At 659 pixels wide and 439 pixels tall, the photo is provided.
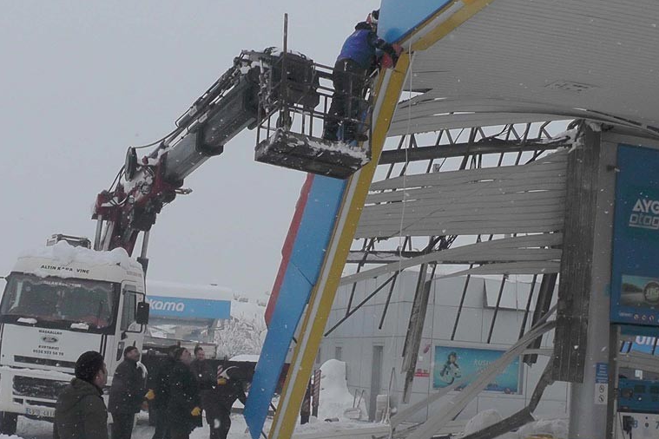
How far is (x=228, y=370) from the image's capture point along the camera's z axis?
44.0ft

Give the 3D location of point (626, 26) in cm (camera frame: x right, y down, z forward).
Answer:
(296, -192, 884)

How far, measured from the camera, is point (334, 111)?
31.8 ft

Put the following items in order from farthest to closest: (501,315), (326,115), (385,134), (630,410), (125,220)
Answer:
(501,315)
(125,220)
(630,410)
(385,134)
(326,115)

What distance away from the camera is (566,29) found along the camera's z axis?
9134 millimetres

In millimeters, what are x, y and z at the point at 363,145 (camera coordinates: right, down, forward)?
(381, -835, 9917)

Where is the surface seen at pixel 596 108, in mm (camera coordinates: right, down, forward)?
(3711, -1541, 12327)

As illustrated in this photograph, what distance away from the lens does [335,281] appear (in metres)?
11.6

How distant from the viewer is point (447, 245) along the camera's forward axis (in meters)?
17.2

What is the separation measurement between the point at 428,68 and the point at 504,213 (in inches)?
155

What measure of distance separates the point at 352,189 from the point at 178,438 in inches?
154

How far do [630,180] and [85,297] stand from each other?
8.93m

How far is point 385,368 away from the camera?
27887mm

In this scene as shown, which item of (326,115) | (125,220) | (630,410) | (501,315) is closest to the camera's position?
(326,115)

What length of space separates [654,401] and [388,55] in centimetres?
703

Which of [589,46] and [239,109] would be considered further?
[239,109]

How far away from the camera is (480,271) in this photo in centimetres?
1645

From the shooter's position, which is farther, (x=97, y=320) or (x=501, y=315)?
(x=501, y=315)

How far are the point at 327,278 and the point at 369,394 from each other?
17.5 m

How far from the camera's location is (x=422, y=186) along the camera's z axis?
14.4m

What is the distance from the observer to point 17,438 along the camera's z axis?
42.5 ft

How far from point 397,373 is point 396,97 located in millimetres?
18245

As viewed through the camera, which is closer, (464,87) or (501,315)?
(464,87)
